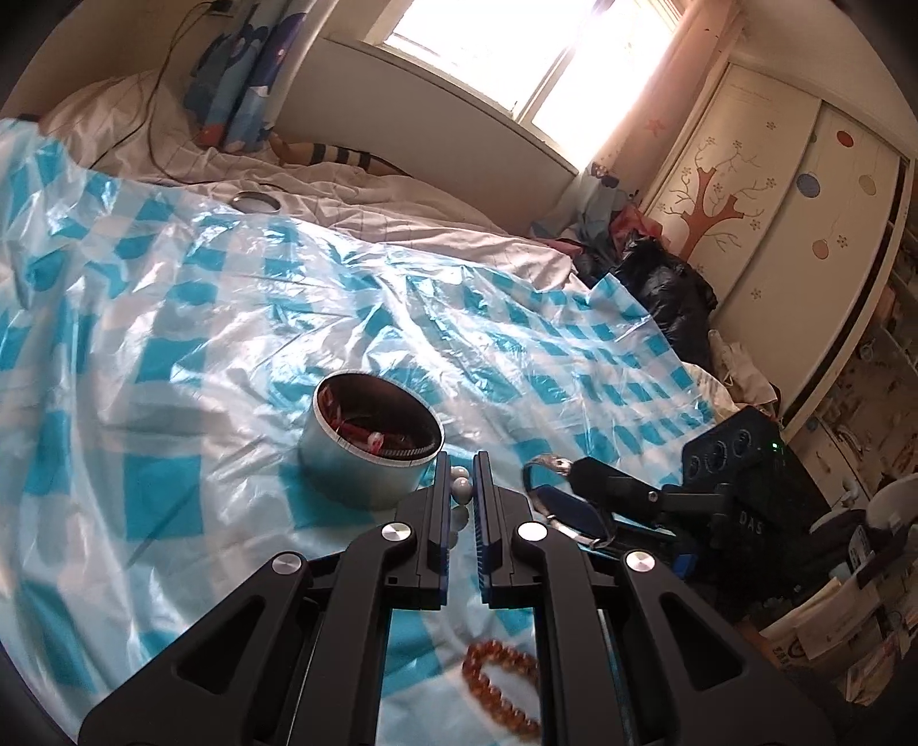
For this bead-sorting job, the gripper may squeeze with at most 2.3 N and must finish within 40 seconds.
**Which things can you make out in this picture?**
I can see a round metal container, a string of reddish-brown beads, some pale round beads by the gripper tips, a checked plastic sheet, a bed, curtains, a window, a black plastic bag and sliding doors with a tree on them.

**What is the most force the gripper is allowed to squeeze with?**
The gripper may squeeze with at most 2.3 N.

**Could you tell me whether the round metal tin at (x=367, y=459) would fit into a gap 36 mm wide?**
no

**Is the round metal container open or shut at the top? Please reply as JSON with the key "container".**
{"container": "open"}

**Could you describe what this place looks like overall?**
It looks like a lived-in bedroom, with a shiny checked plastic sheet spread out in front of a bed under a bright window. A round metal container and some beads lie on the sheet, with black gripper jaws in the foreground. On the right are sliding doors decorated with a tree, and a lot of clutter.

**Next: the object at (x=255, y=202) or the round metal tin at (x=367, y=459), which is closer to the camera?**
the round metal tin

